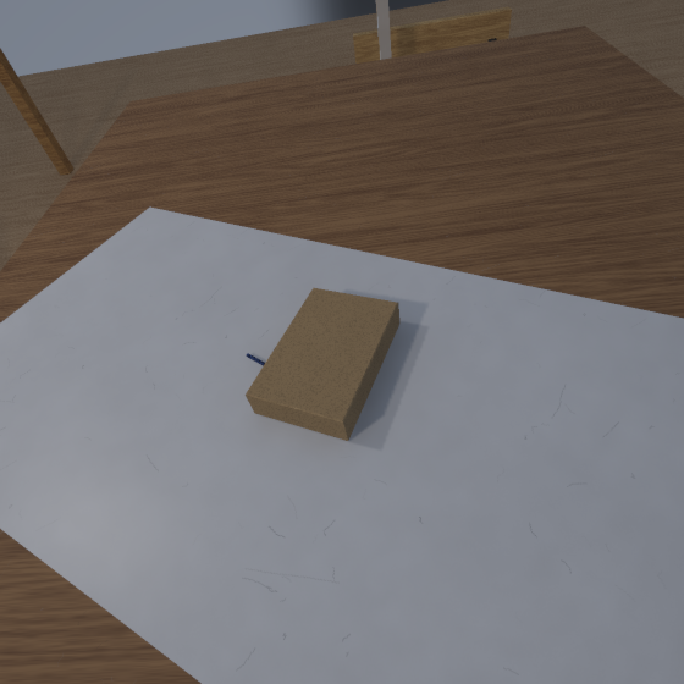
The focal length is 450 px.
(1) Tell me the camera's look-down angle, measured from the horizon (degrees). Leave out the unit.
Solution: 47
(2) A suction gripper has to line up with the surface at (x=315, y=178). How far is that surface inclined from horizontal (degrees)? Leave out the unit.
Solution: 0
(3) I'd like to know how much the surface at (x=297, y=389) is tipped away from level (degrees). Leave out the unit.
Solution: 0
